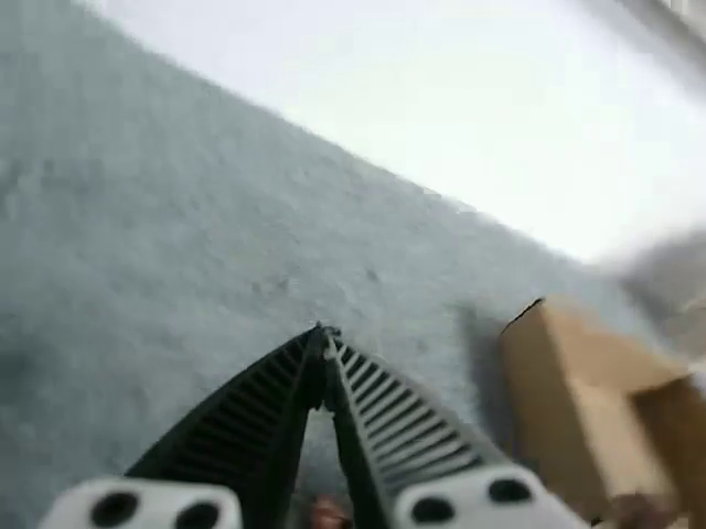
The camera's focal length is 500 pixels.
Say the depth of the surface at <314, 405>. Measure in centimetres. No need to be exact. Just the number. 12
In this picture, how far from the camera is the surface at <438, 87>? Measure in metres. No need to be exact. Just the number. 0.42
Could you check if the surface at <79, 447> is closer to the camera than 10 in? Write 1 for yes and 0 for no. 1
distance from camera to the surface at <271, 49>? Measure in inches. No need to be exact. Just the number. 16
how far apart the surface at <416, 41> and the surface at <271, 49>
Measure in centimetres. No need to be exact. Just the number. 11
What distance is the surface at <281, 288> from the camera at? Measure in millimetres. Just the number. 288
